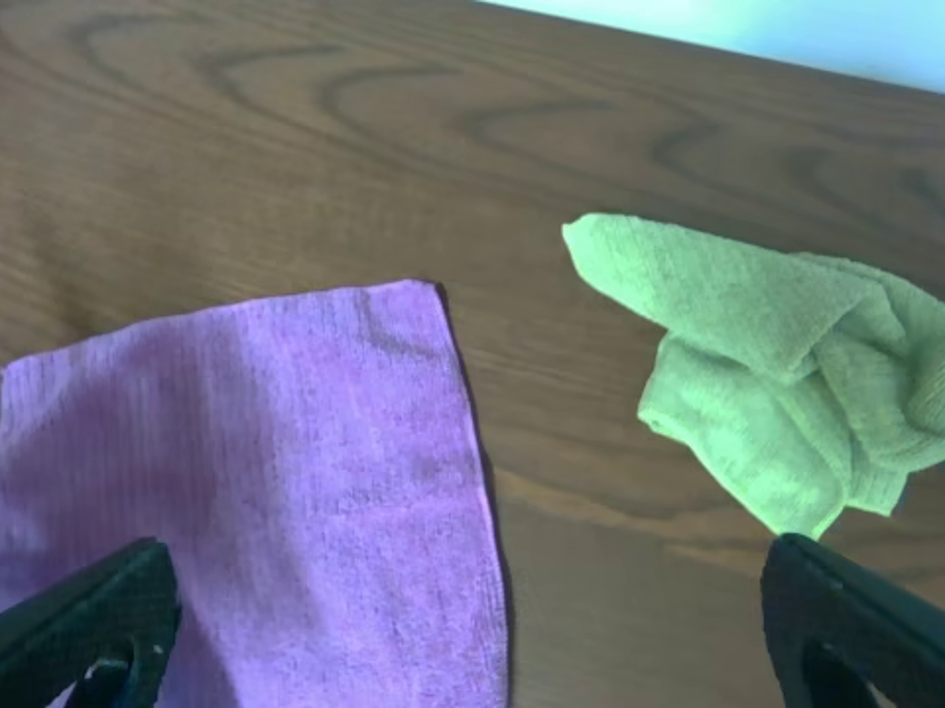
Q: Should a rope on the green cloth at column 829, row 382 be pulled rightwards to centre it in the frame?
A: No.
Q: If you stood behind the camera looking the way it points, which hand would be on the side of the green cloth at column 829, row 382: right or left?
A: Right.
